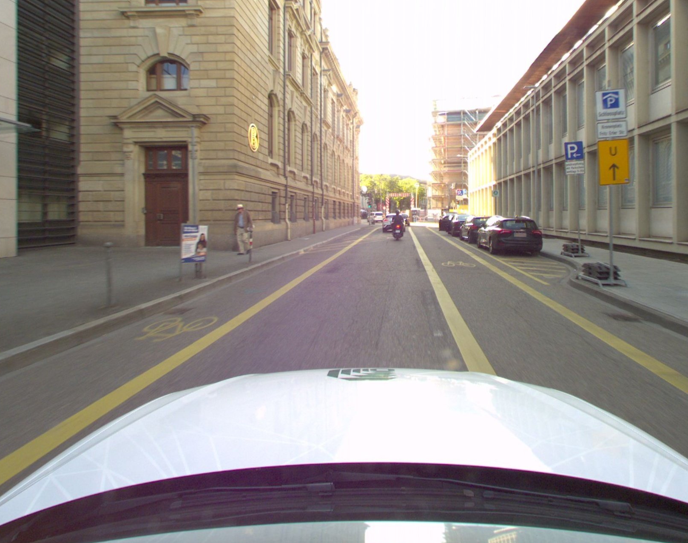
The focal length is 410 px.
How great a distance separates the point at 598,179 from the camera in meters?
7.71

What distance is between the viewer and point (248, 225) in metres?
14.8

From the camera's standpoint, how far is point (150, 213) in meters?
16.5

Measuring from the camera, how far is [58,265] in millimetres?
10361

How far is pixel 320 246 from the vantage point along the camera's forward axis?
65.3ft

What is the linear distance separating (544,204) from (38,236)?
23.7 m

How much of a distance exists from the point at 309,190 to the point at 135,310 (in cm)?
2242

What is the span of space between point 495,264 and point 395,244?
7302mm

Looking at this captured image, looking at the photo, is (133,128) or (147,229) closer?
(133,128)

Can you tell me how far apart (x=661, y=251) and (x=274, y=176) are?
1584 cm

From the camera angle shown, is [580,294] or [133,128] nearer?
[580,294]

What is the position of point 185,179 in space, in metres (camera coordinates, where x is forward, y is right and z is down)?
(16.24, -6.29, -3.63)

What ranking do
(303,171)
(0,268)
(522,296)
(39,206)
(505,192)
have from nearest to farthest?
1. (522,296)
2. (0,268)
3. (39,206)
4. (303,171)
5. (505,192)

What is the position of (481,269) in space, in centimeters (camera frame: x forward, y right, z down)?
(1113, 373, -7)

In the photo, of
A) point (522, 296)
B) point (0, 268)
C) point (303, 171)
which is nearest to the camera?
point (522, 296)

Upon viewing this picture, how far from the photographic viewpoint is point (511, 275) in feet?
32.9

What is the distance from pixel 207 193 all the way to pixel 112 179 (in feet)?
12.1

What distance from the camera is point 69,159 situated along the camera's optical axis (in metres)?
15.5

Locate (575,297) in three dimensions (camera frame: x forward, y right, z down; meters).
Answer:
(7.66, 4.29, 0.45)

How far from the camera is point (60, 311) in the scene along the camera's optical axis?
6133 mm

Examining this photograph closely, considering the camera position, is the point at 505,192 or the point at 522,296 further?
the point at 505,192

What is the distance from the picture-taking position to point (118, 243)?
1607 centimetres

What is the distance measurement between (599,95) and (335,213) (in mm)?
33293
